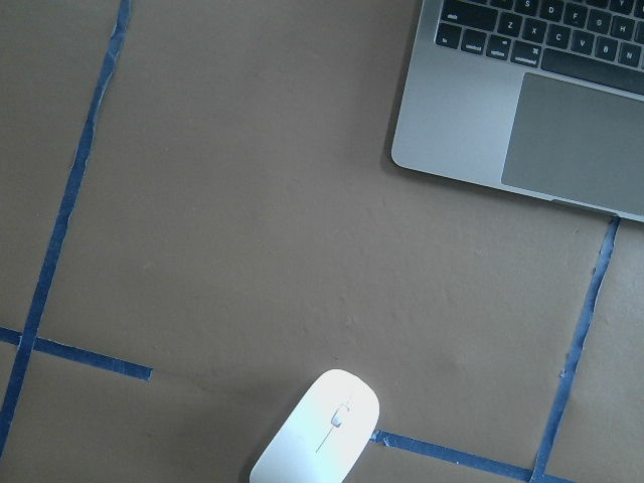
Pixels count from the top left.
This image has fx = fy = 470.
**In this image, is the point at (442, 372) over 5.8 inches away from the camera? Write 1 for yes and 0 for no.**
1

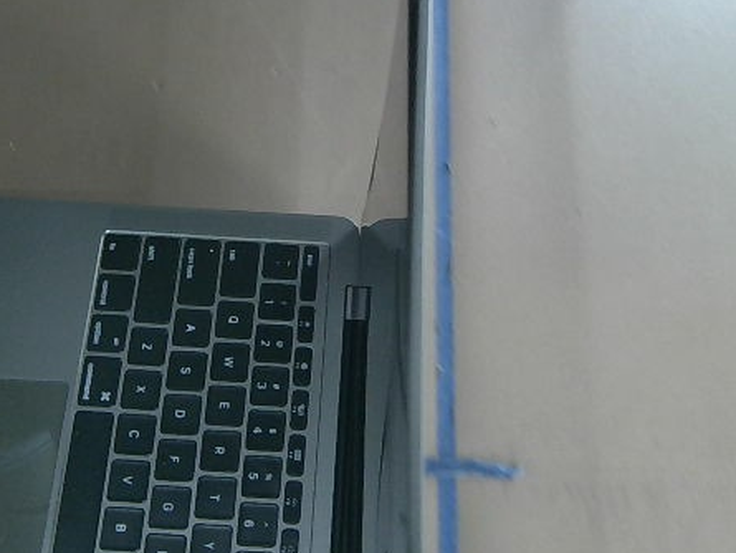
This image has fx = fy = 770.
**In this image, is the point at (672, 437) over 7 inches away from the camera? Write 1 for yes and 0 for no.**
1

